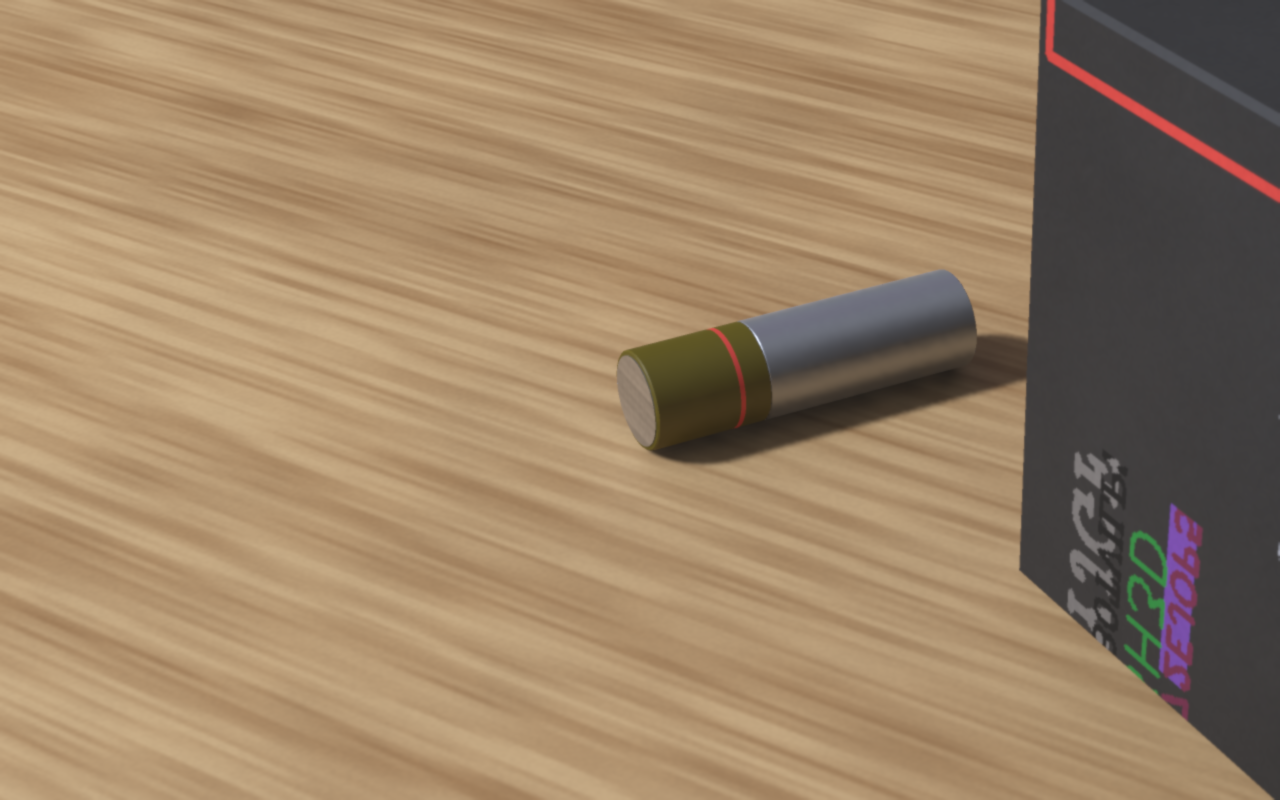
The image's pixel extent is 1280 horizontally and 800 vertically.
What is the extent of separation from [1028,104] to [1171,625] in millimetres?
172

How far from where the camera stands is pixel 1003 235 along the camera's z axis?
1.373 feet

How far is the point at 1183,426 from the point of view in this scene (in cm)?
29.4

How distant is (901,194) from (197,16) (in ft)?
0.508

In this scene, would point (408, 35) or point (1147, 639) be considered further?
point (408, 35)

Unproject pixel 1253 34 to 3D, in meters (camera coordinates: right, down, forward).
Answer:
(0.065, -0.039, 0.282)

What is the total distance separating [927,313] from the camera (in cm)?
37.3

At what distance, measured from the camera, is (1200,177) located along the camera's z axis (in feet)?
0.914

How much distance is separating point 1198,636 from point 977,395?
8.1 cm

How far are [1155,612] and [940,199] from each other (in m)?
0.134

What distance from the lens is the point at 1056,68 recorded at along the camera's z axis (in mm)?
299

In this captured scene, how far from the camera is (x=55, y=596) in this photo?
1.124 ft

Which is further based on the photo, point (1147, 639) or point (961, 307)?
point (961, 307)

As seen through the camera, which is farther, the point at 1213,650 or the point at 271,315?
the point at 271,315

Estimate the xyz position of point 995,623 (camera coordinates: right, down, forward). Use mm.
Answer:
(44, 28, 329)

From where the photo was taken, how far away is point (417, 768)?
1.013 ft

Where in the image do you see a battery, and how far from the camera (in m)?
(795, 358), 0.365 m

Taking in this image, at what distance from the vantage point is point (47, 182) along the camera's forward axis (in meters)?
0.450
